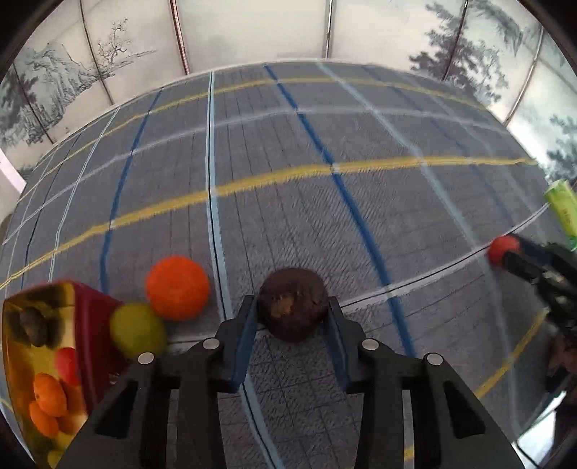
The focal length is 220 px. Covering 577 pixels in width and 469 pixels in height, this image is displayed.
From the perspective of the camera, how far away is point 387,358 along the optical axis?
2.60 inches

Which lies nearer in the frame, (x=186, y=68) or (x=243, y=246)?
(x=243, y=246)

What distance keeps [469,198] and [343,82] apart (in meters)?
0.264

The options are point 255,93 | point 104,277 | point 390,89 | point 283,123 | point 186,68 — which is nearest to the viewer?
point 104,277

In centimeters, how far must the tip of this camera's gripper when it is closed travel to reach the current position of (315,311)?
3.0

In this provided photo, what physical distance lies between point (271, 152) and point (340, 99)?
0.507ft

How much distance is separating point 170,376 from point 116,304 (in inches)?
3.55

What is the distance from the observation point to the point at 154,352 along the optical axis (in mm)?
95

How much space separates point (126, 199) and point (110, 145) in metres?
0.147

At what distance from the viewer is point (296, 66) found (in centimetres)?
31.7

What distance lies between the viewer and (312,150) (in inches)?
7.54

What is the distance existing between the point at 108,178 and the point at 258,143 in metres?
0.179

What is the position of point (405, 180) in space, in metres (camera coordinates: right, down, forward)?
(0.107, -0.058, 0.178)

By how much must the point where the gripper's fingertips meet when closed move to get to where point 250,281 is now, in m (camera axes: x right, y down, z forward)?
(-0.024, -0.012, 0.004)

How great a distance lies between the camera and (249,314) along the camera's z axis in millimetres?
98

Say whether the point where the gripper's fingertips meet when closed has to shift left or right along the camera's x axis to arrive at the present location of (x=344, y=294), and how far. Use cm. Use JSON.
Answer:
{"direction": "right", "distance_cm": 3.4}

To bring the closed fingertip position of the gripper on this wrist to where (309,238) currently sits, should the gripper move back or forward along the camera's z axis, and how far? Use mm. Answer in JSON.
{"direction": "forward", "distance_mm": 19}

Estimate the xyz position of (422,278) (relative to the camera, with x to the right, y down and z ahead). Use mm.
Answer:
(94, 24, 135)

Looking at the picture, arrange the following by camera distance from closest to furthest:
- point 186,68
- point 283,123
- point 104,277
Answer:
point 104,277 < point 283,123 < point 186,68

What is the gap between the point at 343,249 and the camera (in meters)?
0.145

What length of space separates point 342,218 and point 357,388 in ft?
0.387

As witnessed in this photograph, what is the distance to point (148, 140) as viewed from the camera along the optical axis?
0.692 ft

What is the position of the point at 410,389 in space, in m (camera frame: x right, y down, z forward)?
(0.046, 0.055, 0.062)

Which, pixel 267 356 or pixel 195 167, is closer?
pixel 267 356

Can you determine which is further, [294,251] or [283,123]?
[283,123]

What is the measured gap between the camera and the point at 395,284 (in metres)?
0.134

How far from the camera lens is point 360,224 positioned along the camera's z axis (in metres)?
0.155
